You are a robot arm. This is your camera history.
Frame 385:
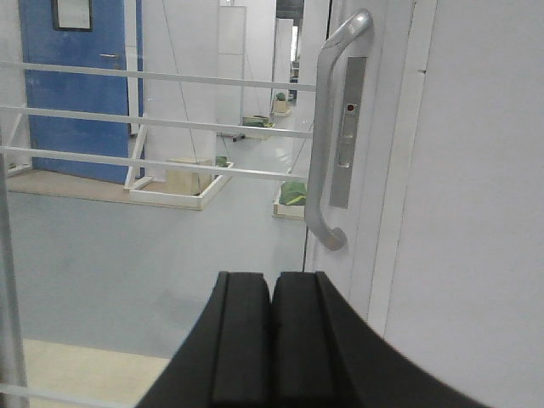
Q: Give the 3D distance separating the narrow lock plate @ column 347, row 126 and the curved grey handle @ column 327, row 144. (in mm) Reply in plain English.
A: 47 millimeters or so.
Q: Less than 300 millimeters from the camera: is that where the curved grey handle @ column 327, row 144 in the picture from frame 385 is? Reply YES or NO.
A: NO.
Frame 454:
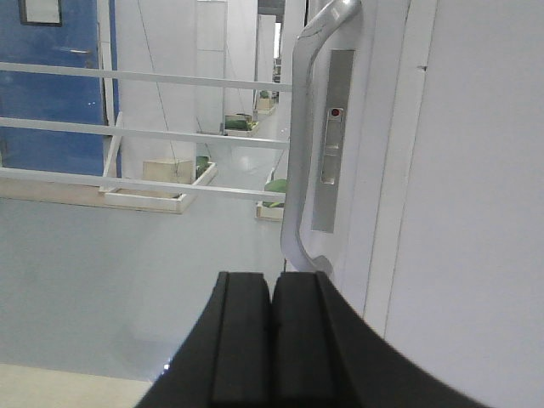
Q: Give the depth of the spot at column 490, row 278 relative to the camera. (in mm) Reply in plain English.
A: Maybe 531 millimeters.
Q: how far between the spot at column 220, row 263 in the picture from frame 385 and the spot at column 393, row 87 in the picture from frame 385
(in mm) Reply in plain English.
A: Approximately 373 millimeters.
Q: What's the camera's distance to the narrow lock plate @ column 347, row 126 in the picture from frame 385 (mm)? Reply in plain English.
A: I'd estimate 570 millimeters.
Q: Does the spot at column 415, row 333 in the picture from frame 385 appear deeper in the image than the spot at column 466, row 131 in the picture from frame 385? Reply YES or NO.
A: YES.
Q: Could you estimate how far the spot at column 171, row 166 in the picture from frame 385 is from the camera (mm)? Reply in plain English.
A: It's roughly 624 millimeters from the lens.
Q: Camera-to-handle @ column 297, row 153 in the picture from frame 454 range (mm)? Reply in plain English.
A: Maybe 453 millimeters.
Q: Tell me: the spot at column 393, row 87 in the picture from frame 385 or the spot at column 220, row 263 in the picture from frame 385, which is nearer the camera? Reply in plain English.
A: The spot at column 393, row 87 in the picture from frame 385 is nearer.
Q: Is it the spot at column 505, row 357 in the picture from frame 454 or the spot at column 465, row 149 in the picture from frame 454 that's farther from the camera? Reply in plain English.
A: The more distant is the spot at column 505, row 357 in the picture from frame 454.
